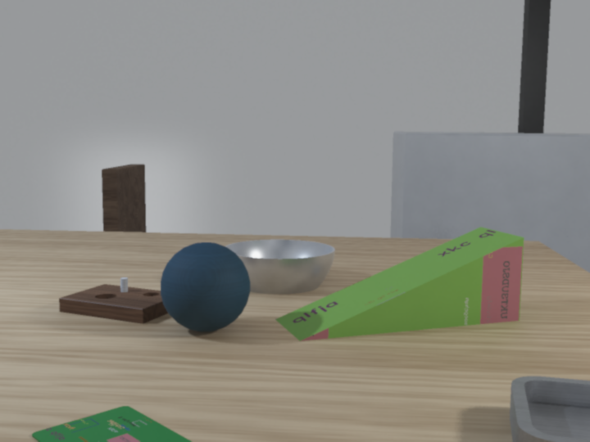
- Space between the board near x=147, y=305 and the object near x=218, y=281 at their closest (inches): 0.9
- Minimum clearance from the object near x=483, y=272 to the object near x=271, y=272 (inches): 2.6
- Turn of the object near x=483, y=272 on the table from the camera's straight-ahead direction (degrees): 71
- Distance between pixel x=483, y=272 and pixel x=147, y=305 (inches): 10.4
